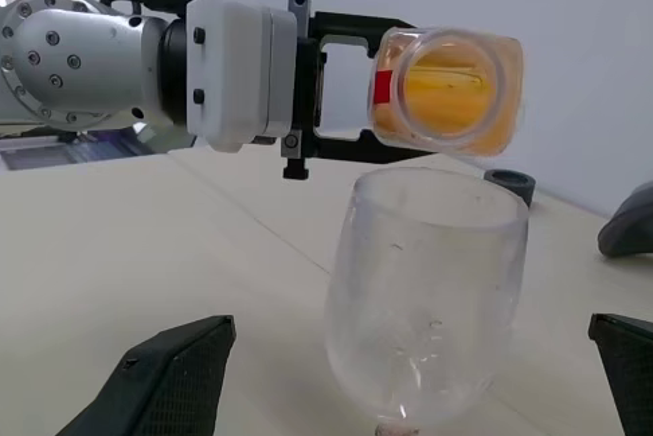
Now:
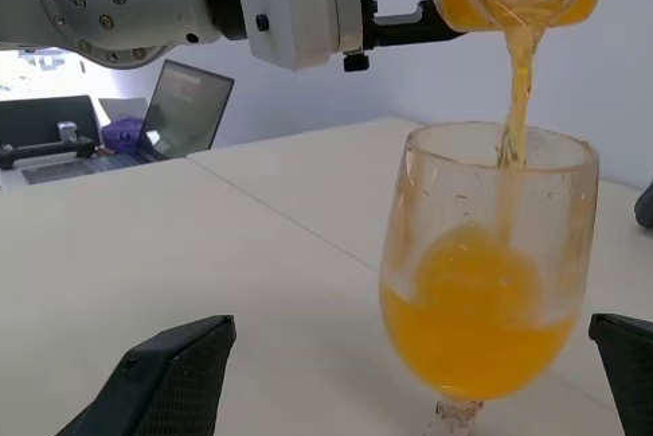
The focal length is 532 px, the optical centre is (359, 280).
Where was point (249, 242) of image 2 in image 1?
[220, 247]
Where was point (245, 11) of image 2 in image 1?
moved
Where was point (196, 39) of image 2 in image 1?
moved
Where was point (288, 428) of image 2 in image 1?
out of view
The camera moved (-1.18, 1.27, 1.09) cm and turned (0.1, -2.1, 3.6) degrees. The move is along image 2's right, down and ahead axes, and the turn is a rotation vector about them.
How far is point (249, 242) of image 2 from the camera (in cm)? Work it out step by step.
Match in image 1: (220, 247)
Lens distortion: small
Without the rotation = (220, 247) rotated by (-0.1, 2.1, -3.6) degrees = (239, 256)
Disparity in y = 256 − 242 = 14 px
Pixels from centre = 256 − 280 = -24 px
Depth = (focal length × move down − pixels from centre × move ahead) / disparity = (532 × 1.27 − (-24) × 1.09) / 14 = (675.64 − (-26.16)) / 14 = 701.8 / 14 = 50.1 cm
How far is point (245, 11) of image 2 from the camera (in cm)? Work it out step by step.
Match in image 1: it moved, so can't triangulate
Estimated depth ≈ 20.3 cm
